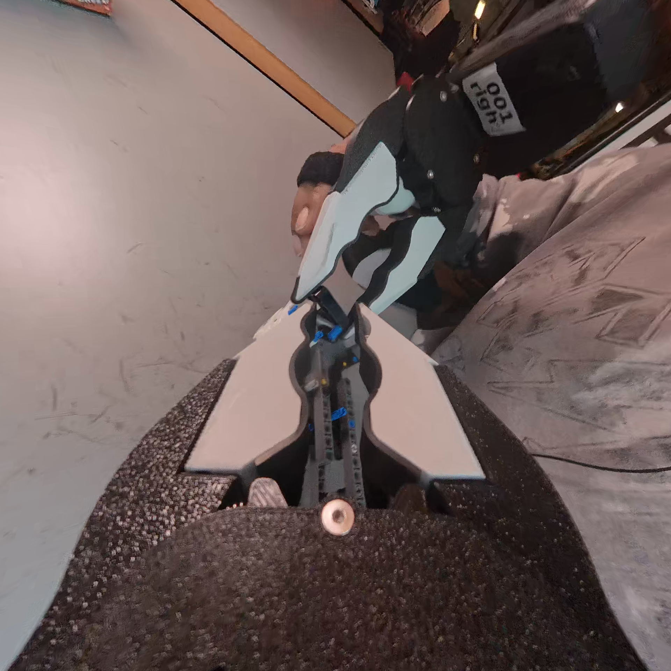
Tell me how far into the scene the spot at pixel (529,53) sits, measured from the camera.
0.12 m

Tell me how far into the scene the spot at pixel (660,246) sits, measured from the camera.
0.20 m

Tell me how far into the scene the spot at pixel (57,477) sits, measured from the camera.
0.14 m

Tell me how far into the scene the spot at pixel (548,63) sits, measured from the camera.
0.12 m

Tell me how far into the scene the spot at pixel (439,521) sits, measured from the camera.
0.05 m

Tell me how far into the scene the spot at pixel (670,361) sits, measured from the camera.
0.17 m

